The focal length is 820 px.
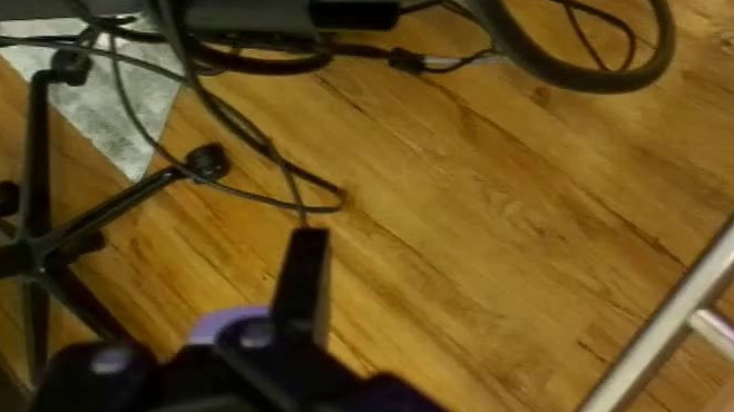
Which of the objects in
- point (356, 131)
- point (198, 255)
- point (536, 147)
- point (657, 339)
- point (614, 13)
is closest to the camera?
point (657, 339)

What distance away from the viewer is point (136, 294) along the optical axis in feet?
5.225

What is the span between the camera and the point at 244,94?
135.2cm

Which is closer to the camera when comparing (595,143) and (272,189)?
(595,143)

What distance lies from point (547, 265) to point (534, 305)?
6.2cm

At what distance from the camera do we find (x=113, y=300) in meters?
1.638

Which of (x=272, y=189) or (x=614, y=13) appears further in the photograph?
(x=272, y=189)

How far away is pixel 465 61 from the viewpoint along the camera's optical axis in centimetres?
108.0

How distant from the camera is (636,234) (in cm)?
100.1

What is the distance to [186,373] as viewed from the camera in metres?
0.120

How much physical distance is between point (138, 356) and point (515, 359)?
1066 millimetres

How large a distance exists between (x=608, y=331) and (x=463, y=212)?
251 mm

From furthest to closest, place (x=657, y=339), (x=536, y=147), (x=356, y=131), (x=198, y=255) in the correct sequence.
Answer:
1. (x=198, y=255)
2. (x=356, y=131)
3. (x=536, y=147)
4. (x=657, y=339)

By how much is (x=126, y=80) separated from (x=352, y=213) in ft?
1.738

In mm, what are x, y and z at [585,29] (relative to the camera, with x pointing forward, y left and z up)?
(981, -268, 217)

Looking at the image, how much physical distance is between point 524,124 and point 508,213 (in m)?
0.125

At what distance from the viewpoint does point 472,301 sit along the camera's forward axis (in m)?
1.159

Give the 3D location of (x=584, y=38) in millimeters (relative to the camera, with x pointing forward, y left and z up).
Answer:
(979, -266, 205)

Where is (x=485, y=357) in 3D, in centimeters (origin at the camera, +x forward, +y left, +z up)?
(116.3, -16.8, -21.5)

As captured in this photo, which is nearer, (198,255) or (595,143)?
(595,143)

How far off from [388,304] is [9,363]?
1.048 metres

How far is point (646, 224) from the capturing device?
991 millimetres

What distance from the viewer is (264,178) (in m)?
1.352
